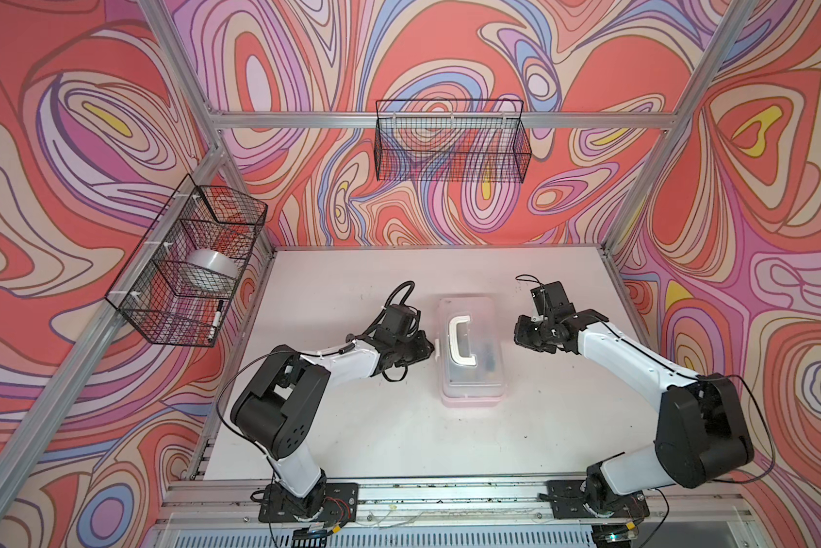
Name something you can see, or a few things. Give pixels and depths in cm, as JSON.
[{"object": "grey duct tape roll", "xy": [218, 262], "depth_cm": 75.1}, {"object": "aluminium base rail", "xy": [410, 515], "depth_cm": 73.5}]
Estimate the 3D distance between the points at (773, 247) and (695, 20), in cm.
52.4
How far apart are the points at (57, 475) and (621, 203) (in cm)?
145.8
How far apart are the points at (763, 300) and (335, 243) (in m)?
1.150
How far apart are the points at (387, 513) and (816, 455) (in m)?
0.779
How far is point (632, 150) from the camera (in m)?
1.017
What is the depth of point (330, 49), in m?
0.826
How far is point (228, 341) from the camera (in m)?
1.021
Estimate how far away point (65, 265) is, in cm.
55.5
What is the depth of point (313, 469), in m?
0.633
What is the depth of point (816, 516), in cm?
61.1
